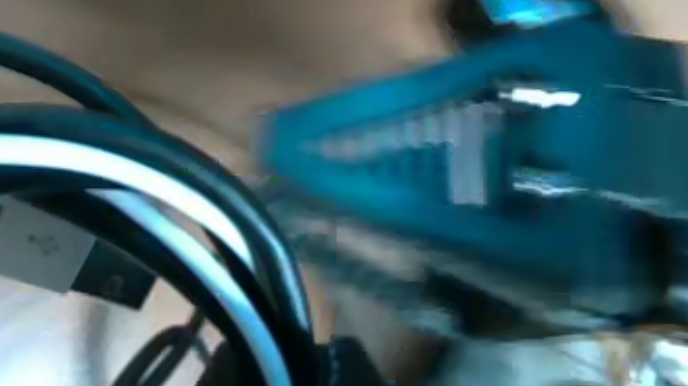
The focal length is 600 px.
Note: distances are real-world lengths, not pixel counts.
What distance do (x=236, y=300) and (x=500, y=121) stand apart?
0.075 m

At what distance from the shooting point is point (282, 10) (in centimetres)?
37.6

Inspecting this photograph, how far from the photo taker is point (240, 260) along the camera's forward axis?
79mm

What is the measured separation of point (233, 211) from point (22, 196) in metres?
0.027

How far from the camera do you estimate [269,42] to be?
0.367m

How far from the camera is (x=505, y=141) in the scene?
126 millimetres

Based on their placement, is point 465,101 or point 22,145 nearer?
point 22,145

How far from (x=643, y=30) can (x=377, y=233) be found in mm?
727

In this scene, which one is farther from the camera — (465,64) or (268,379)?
(465,64)

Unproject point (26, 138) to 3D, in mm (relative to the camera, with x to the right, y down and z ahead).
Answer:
(-37, -6, 65)

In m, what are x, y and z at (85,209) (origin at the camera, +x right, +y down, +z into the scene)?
(-0.033, 0.002, 0.073)

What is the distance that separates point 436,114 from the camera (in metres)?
0.130

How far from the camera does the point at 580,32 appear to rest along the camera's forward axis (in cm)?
13.6

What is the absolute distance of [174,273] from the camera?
0.249 feet

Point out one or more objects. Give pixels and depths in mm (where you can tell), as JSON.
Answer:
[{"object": "white cable", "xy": [59, 163]}, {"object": "flat plug", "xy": [41, 249], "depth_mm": 79}]

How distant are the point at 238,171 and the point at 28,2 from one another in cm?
14.2

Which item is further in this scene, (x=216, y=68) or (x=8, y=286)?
(x=216, y=68)

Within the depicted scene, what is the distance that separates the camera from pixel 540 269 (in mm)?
115
